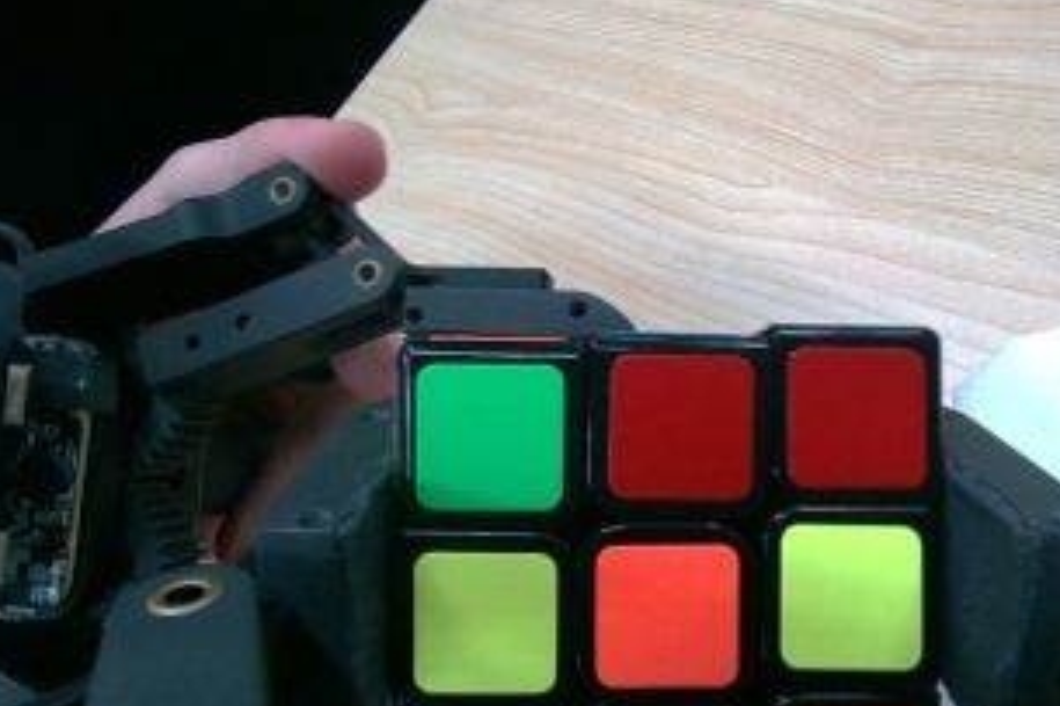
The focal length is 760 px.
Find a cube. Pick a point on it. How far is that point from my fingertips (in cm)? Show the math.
Where the fingertips would meet: at (644, 457), depth ≈ 11.2 cm
Cube: at (669, 572), depth ≈ 8.2 cm
Forward = object depth - fingertip depth = 8.2 - 11.2 = -3.0 cm
Right of the fingertips ≈ 0.0 cm
Down from the fingertips ≈ 1.0 cm
Total distance = √(forward² + right² + down²) = √((-3.0)² + 0.0² + 1.0²) = 3.2 cm
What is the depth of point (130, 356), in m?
0.132
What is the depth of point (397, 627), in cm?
8.2
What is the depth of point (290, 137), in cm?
13.5
